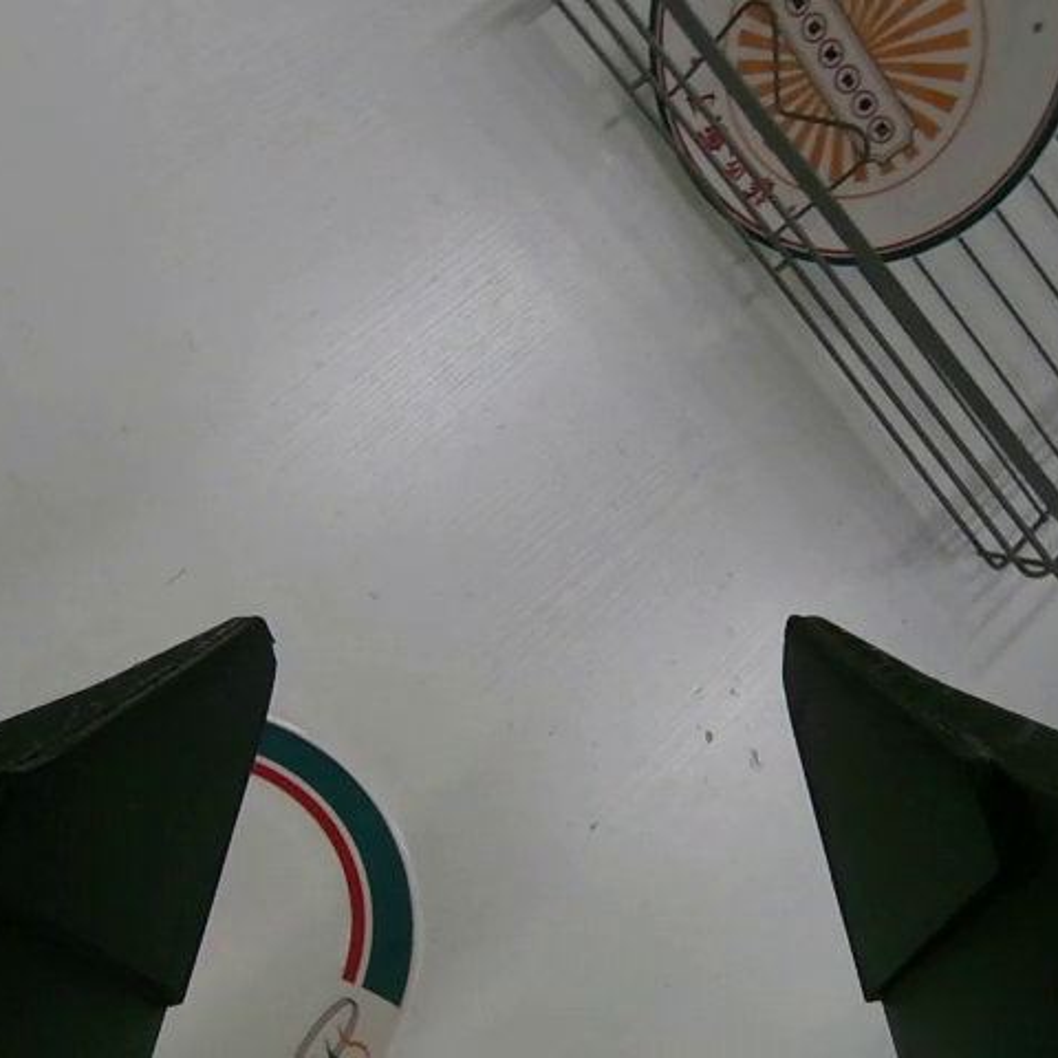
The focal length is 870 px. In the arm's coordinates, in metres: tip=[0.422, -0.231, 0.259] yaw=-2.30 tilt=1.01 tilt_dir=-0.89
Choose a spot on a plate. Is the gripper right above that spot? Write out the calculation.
Plate: pixel (924, 104)
Going straight down, the gripper lands at: (411, 629)
Gap right in the picture ≈ 0.197 m
Gap up in the picture ≈ 0.211 m
Picture right, in the arm's axes = (cos(yaw), sin(yaw)) = (cos(-2.30), sin(-2.30)) = (-0.666, -0.746)
Picture up, in the arm's axes = (-sin(yaw), cos(yaw)) = (0.746, -0.666)
Move = gap right × picture right + gap up × picture up = 0.197 × (-0.666, -0.746) + 0.211 × (0.746, -0.666) = (0.026, -0.287) m
New position = tip + move = (0.422, -0.231) + (0.026, -0.287) = (0.448, -0.518) m
Length of the move = √(0.026² + (-0.287)²) = 0.288 m
Lined up (within 0.02 m)? 0.288 ≥ 0.02, so no
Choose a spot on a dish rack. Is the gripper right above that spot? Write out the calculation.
Dish rack: pixel (1045, 362)
Going straight down, the gripper lands at: (411, 629)
Gap right in the picture ≈ 0.346 m
Gap up in the picture ≈ 0.143 m
Picture right, in the arm's axes = (cos(yaw), sin(yaw)) = (cos(-2.30), sin(-2.30)) = (-0.666, -0.746)
Picture up, in the arm's axes = (-sin(yaw), cos(yaw)) = (0.746, -0.666)
Move = gap right × picture right + gap up × picture up = 0.346 × (-0.666, -0.746) + 0.143 × (0.746, -0.666) = (-0.124, -0.353) m
New position = tip + move = (0.422, -0.231) + (-0.124, -0.353) = (0.298, -0.584) m
Length of the move = √((-0.124)² + (-0.353)²) = 0.374 m
Lined up (within 0.02 m)? 0.374 ≥ 0.02, so no
